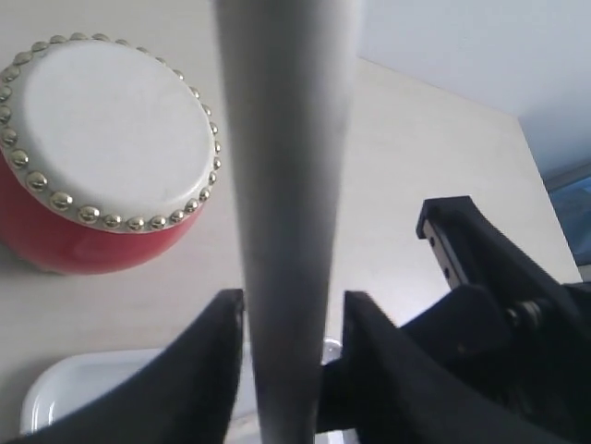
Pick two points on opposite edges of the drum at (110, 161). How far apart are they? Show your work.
Actual size ~ 13.6 cm
Edges: (110, 42), (110, 271)
Size in the image = 271 - 42 = 229 px
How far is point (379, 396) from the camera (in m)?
0.087
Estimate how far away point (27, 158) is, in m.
0.221
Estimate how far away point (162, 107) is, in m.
0.276
